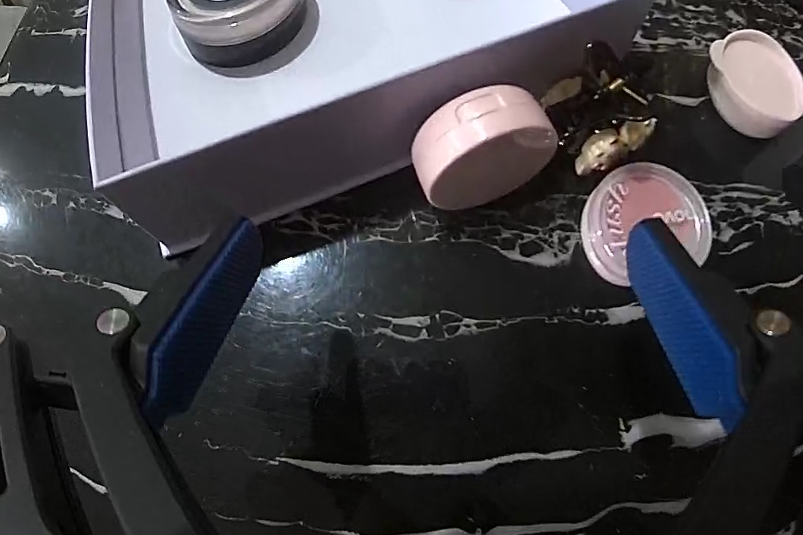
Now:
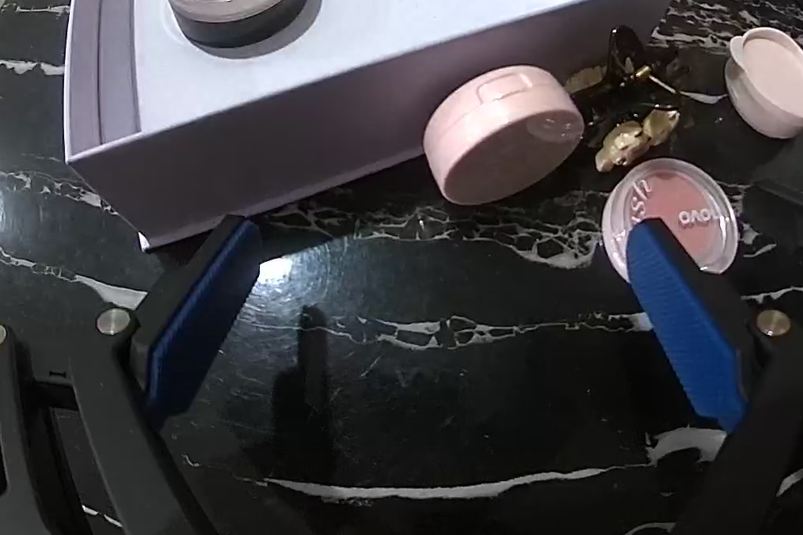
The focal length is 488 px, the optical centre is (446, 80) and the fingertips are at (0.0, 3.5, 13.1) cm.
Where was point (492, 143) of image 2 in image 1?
[472, 156]
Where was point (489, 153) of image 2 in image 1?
[470, 164]
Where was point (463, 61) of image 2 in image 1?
[452, 77]
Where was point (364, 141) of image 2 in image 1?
[361, 152]
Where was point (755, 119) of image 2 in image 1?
[736, 120]
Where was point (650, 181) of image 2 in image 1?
[626, 185]
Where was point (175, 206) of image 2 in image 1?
[192, 218]
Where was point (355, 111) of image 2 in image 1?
[352, 127]
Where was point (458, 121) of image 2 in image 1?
[440, 137]
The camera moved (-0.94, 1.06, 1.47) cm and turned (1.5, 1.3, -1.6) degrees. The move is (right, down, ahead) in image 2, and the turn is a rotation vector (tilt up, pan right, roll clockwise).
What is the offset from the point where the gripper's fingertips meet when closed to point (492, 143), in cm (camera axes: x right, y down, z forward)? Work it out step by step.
Same point in image 1: (472, 156)
Lens distortion: small
Corrected for the turn = (472, 156) rotated by (-1.5, -1.3, 1.6) degrees = (459, 170)
Parallax in x = 459 - 492 = -33 px
Pixels from centre = 459 - 446 = 13 px
Depth = (focal length * move right - pixels from centre * move ahead) / parallax = (488 * (-0.94) - 13 * 1.47) / (-33) = (-458.72 - 19.11) / (-33) = -477.83 / (-33) = 14.5 cm
Right of the camera = (x - centre x) * depth / focal length = (492 - 446) * 14.5 / 488 = 1.4 cm
Down from the camera = (y - centre y) * depth / focal length = (143 - 80) * 14.5 / 488 = 1.9 cm
From the fingertips = (right, down, depth) - fingertips = (1.4, 1.9, 14.5) - (0.0, 3.5, 13.1) = (1.4, -1.6, 1.4) cm
Would closing now pinch that exact spot? no
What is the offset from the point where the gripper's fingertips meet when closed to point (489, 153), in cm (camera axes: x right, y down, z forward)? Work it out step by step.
Same point in image 1: (470, 164)
Lens distortion: small
Corrected for the turn = (470, 164) rotated by (-1.5, -1.3, 1.6) degrees = (456, 178)
Parallax in x = 456 - 489 = -33 px
Pixels from centre = 456 - 446 = 10 px
Depth = (focal length * move right - pixels from centre * move ahead) / parallax = (488 * (-0.94) - 10 * 1.47) / (-33) = (-458.72 - 14.7) / (-33) = -473.42 / (-33) = 14.3 cm
Right of the camera = (x - centre x) * depth / focal length = (489 - 446) * 14.3 / 488 = 1.3 cm
Down from the camera = (y - centre y) * depth / focal length = (153 - 80) * 14.3 / 488 = 2.1 cm
From the fingertips = (right, down, depth) - fingertips = (1.3, 2.1, 14.3) - (0.0, 3.5, 13.1) = (1.3, -1.4, 1.2) cm
Would closing now pinch that exact spot? no
